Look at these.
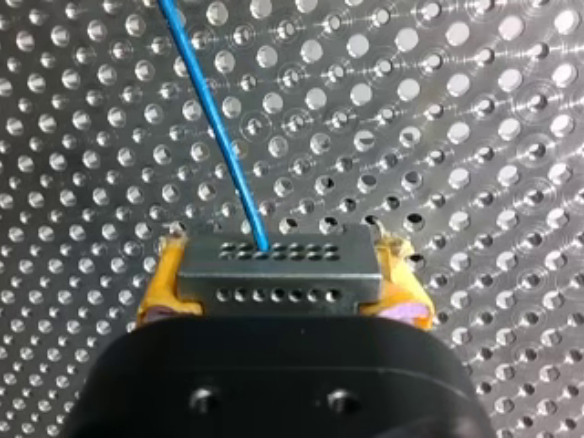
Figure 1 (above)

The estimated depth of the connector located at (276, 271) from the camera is 4.5 inches.
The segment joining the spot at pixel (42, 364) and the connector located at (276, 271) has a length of 11.3 inches.
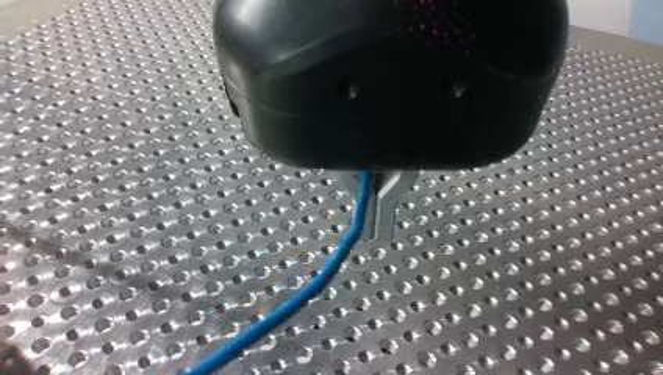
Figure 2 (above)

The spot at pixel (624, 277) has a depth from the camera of 11.9 inches.
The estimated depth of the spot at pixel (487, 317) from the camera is 10.6 inches.
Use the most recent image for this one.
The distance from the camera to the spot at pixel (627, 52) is 22.2 inches.
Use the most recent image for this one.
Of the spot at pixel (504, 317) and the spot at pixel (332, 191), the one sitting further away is the spot at pixel (332, 191).
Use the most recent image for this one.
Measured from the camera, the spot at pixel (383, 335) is 10.1 inches away.
